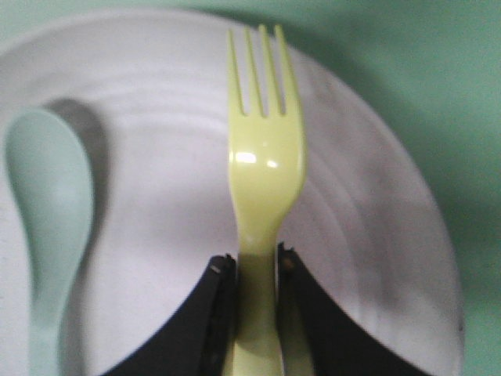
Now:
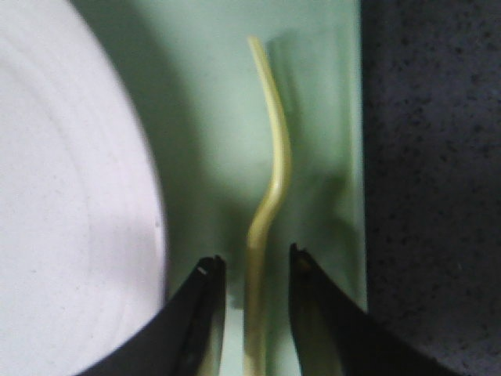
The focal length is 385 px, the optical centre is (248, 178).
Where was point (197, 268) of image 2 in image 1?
on the gripper
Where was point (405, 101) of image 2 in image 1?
out of view
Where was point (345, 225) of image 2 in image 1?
out of view
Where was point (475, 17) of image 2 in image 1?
out of view
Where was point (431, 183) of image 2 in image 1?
out of view
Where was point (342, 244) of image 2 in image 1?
out of view
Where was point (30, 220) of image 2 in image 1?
hidden
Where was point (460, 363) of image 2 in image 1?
out of view
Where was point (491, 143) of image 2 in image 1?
out of view
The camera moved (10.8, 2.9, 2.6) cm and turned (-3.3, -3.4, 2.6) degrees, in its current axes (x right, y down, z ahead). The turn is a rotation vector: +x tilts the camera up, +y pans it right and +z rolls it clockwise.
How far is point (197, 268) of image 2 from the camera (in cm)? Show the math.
Same point in image 1: it moves with the camera, so can't triangulate
Depth by eye ≈ 10.3 cm
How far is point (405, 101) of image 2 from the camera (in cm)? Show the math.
Same point in image 1: out of view, so can't triangulate
Depth by eye ≈ 12.3 cm
